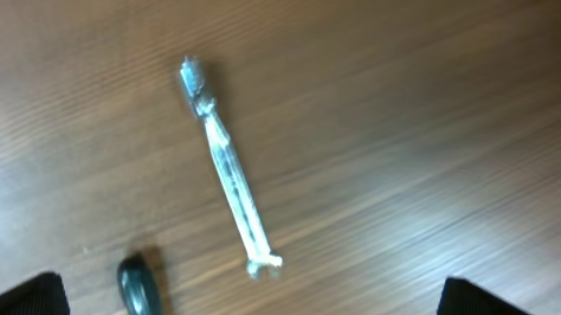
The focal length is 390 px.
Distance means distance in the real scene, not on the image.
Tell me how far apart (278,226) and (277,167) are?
0.041m

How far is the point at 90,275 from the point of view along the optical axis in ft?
0.810

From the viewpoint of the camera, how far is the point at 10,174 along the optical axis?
230 millimetres

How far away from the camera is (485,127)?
27.6cm

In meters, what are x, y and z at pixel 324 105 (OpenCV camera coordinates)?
(0.029, -0.034, 0.256)

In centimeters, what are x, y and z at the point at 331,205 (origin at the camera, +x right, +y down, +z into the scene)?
(3.5, 3.3, 26.7)

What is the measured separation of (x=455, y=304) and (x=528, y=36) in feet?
0.821

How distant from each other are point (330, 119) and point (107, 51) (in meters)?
0.149

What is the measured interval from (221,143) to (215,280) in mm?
94

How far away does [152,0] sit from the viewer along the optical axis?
0.230 metres

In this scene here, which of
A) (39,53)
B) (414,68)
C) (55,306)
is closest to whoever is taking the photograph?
(55,306)

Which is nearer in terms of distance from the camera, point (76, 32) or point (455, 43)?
point (76, 32)

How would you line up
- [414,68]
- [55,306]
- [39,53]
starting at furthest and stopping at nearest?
[414,68] → [39,53] → [55,306]

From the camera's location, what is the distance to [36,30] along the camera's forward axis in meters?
0.222

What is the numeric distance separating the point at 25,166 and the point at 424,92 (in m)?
0.265

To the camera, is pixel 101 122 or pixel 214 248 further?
pixel 214 248

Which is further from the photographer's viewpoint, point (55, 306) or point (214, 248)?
point (214, 248)

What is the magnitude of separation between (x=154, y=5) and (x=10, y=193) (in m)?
0.151

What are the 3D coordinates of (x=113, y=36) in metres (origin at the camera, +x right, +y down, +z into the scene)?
(-0.104, -0.075, 0.229)

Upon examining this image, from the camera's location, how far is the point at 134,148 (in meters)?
0.240

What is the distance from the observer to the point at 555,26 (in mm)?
274

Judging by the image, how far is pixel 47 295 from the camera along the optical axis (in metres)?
0.083

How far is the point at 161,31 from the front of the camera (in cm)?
23.3
